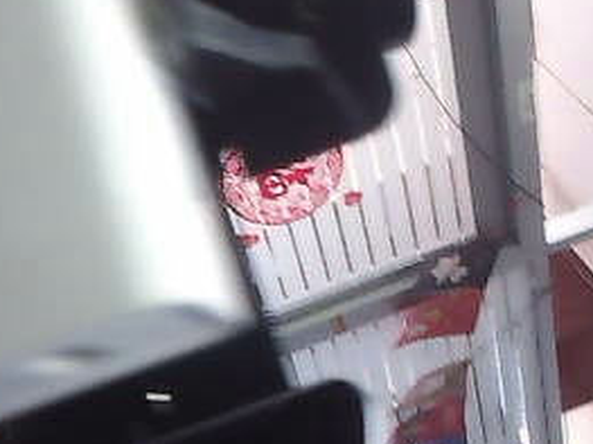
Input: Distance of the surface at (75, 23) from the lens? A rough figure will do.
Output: 8 cm
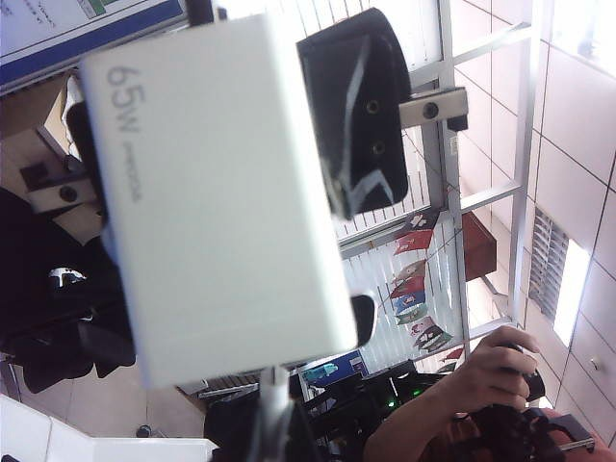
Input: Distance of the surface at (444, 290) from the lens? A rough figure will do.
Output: 266 cm
